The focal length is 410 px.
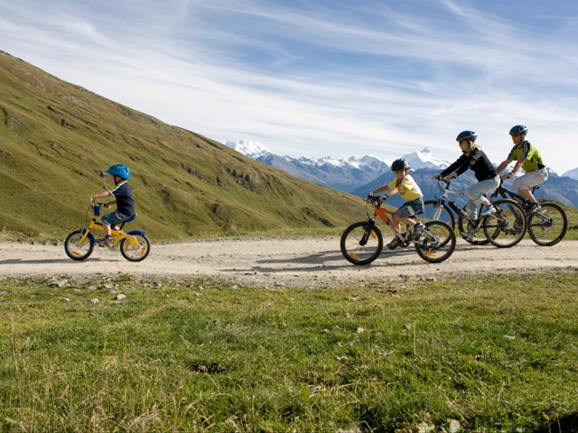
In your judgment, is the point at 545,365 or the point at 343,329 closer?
the point at 545,365

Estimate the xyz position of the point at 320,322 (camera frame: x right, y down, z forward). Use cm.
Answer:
(54, 185, 720)

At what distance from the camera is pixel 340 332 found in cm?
668

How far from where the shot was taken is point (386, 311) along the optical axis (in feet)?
25.5

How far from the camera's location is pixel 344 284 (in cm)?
1114

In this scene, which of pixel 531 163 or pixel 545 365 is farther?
pixel 531 163

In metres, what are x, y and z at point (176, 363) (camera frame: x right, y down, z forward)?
(-1.53, 2.01, 5.63)

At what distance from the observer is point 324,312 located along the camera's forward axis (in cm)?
779

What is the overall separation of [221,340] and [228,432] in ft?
7.48

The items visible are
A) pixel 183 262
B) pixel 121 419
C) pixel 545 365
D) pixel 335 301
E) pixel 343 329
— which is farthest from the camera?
pixel 183 262

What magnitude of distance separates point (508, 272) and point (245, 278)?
7.57 meters

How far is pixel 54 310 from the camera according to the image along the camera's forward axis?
27.6ft

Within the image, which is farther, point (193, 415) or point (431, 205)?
point (431, 205)

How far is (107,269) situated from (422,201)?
10.2 meters

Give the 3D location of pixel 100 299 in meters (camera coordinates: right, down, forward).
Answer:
(-4.29, 1.90, 9.41)

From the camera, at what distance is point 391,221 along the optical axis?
13930mm

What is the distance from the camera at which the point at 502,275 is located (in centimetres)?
1152

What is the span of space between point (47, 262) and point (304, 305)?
9615 mm

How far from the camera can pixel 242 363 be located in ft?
18.5

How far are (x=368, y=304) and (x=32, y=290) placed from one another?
8.06 m

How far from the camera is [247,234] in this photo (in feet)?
69.9

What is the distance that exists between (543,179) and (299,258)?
31.0 feet

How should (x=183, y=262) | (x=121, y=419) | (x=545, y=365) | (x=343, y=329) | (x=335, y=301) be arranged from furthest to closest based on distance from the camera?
(x=183, y=262)
(x=335, y=301)
(x=343, y=329)
(x=545, y=365)
(x=121, y=419)
